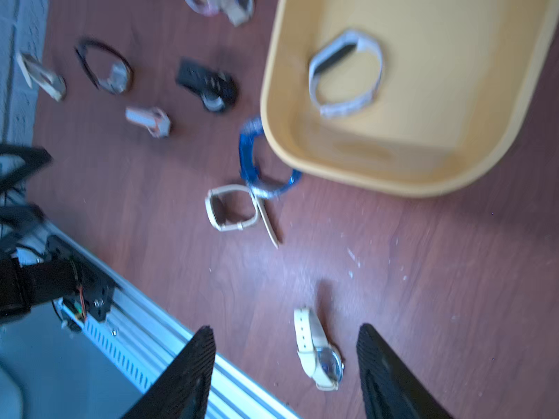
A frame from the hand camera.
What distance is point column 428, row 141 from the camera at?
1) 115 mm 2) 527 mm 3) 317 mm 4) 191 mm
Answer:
4
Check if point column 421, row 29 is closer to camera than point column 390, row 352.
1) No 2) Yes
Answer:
1
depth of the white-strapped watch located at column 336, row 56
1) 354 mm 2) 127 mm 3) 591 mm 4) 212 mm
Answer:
4
